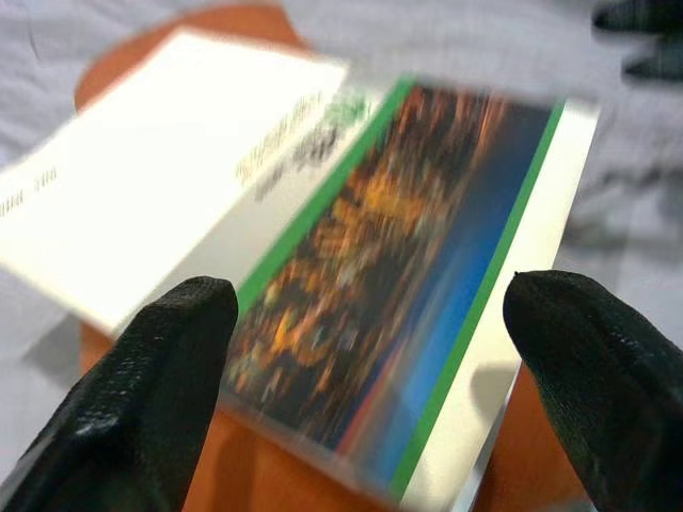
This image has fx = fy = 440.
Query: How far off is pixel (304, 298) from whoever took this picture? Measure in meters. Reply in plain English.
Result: Depth: 0.162 metres.
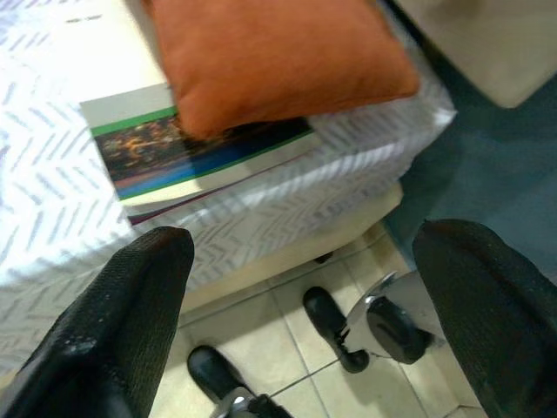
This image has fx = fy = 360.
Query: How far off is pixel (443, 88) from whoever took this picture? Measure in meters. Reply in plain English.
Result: Depth: 0.450 metres.
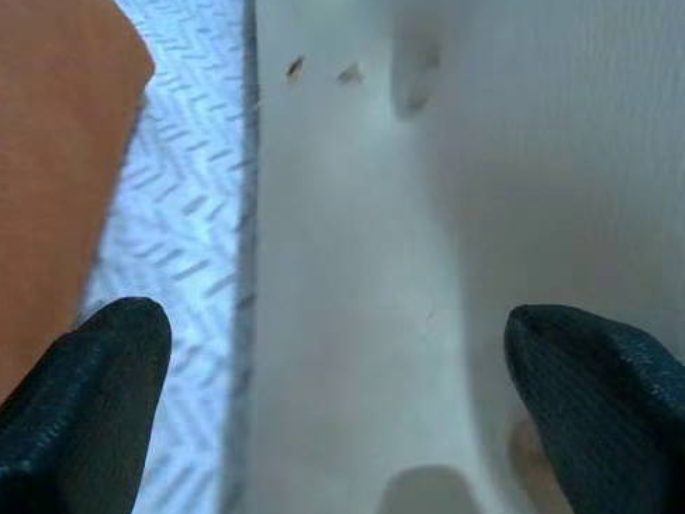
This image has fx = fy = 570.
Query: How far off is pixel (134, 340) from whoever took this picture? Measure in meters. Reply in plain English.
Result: Depth: 0.082 metres.
